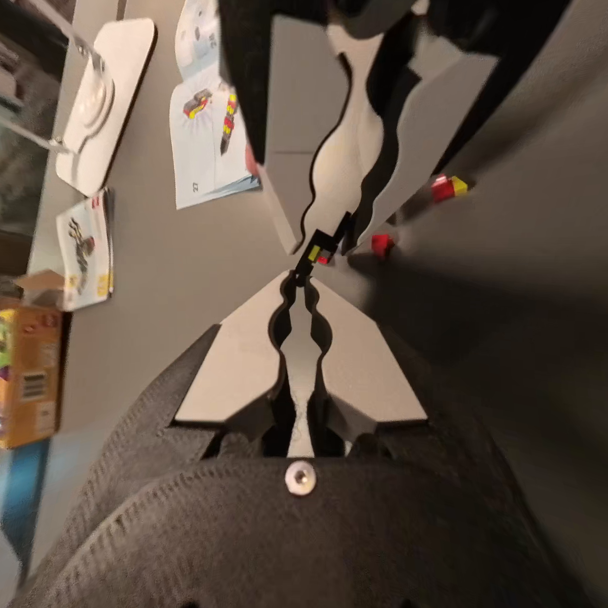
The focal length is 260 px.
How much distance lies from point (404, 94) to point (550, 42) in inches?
4.65

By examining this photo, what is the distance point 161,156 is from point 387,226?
0.866 feet

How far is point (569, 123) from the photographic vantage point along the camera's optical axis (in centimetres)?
12.3

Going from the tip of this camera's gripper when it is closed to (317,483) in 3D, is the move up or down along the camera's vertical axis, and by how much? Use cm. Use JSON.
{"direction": "down", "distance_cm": 5.1}

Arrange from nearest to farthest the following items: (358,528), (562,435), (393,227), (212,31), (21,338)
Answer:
(358,528) → (562,435) → (393,227) → (212,31) → (21,338)

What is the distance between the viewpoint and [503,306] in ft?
0.42

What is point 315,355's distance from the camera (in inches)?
6.80

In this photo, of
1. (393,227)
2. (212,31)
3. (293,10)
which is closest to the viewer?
(293,10)

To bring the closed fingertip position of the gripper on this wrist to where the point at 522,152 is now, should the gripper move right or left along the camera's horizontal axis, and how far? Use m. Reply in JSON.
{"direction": "right", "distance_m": 0.112}

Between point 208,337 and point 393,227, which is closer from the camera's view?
point 208,337

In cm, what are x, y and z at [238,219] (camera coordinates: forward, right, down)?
(21.7, -5.5, -7.1)

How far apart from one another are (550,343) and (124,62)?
52.1 centimetres

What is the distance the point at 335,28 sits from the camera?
18.8 centimetres

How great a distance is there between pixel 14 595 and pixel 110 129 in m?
0.62

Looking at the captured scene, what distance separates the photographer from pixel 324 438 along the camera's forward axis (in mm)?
164

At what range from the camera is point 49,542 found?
1.005ft

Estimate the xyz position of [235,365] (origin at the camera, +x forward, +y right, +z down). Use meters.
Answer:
(0.079, -0.021, 0.019)

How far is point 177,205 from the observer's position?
0.837 feet

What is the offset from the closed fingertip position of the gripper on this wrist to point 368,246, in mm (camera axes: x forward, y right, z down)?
(11, 41, -22)

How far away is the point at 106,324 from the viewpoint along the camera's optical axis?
0.968 ft

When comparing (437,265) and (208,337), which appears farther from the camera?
(437,265)

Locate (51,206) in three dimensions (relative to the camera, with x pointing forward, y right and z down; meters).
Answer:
(0.401, -0.396, -0.154)

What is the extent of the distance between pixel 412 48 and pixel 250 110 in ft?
0.20

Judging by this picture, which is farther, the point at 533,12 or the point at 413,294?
the point at 413,294

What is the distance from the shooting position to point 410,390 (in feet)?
0.24

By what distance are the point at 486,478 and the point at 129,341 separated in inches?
12.30

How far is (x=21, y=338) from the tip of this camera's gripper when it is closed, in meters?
0.37
